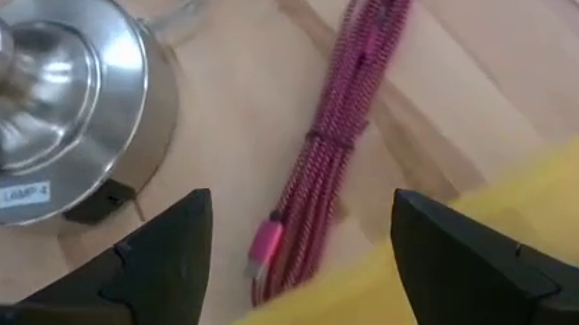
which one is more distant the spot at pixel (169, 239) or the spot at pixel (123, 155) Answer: The spot at pixel (123, 155).
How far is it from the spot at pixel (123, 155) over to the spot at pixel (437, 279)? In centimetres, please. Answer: 15.3 cm.
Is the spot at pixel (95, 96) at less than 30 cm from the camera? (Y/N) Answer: Y.
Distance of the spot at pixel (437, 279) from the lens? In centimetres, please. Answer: 9.0 cm.
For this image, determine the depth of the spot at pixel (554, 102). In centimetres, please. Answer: 20.9 cm.
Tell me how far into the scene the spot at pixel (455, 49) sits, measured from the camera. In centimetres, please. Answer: 22.3 cm.
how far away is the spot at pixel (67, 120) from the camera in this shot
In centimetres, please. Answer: 19.7 cm.
